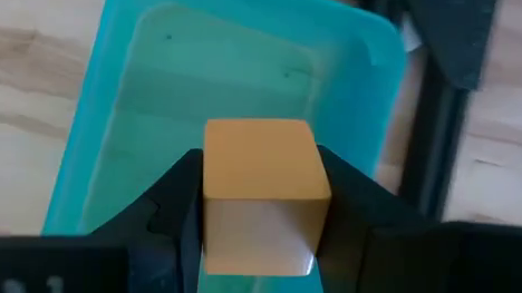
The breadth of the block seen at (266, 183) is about 2.7 cm.
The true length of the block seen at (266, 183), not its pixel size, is 4.1 cm.
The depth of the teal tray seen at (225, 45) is 21.1 cm.
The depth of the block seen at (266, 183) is 8.2 cm.
